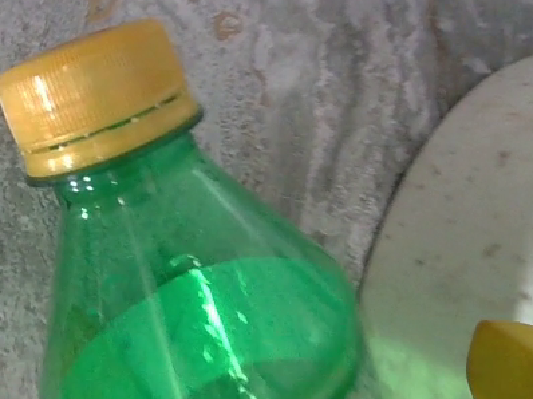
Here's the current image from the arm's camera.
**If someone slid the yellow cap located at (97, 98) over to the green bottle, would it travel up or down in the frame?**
Down.

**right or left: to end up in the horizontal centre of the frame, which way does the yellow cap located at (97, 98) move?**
Right.

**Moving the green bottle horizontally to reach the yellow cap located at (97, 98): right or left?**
Left.

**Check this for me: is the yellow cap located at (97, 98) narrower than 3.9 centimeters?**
Yes.

